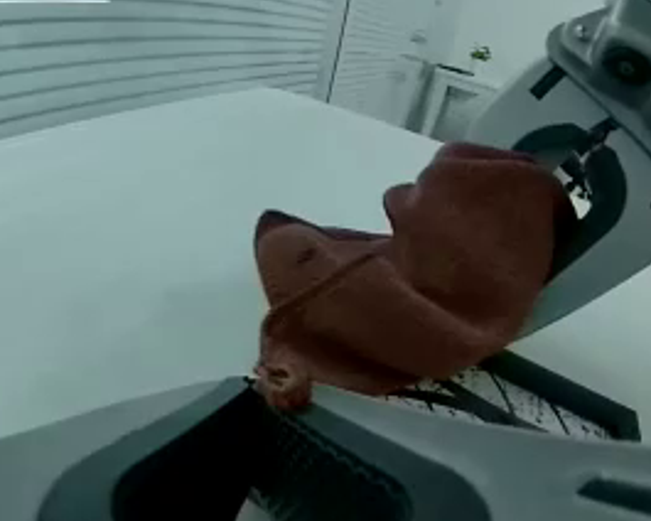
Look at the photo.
point (470, 219) camera range: 5.7 inches.
point (492, 1) distance from viewpoint: 83.3 inches.
point (470, 219) / point (256, 89) distance: 20.4 inches.
